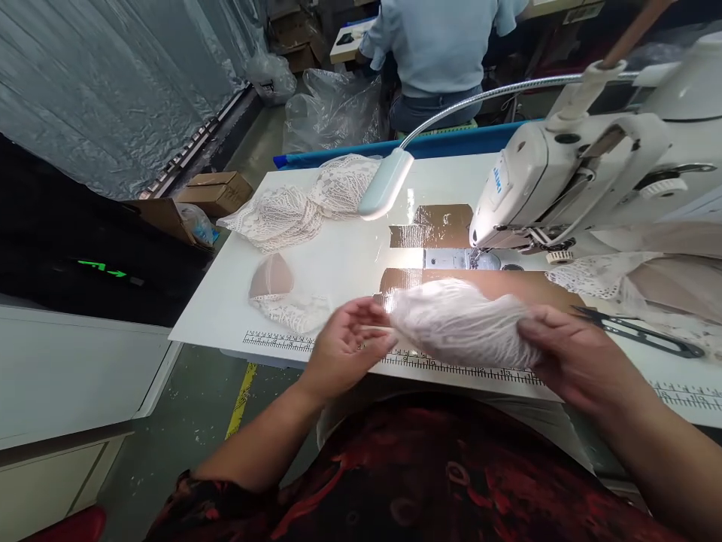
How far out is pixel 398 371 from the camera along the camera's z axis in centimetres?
28.5

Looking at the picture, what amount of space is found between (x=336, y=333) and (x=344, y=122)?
1394mm

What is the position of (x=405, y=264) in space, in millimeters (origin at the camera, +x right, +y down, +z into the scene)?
(67, -14, 370)

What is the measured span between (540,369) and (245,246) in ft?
1.556

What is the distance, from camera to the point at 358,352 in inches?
8.62

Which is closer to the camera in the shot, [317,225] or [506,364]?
[506,364]

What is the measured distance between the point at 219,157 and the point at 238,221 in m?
2.088

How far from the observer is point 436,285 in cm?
24.8

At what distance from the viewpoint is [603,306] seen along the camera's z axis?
0.305 meters

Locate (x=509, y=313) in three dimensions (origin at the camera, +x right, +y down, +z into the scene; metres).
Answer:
(0.122, 0.047, 0.207)

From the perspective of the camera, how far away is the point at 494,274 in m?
0.347

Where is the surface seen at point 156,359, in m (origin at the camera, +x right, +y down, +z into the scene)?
(-0.981, 0.559, 1.028)

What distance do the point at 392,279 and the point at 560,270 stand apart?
0.703 feet

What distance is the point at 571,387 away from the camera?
206 millimetres

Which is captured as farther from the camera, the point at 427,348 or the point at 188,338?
the point at 188,338

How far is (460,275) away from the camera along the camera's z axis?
0.351 meters

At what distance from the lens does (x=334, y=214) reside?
434mm

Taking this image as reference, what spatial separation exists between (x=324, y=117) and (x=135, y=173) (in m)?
1.223

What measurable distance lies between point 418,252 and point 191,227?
149.1cm

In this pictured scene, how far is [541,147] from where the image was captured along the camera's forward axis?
0.533 feet
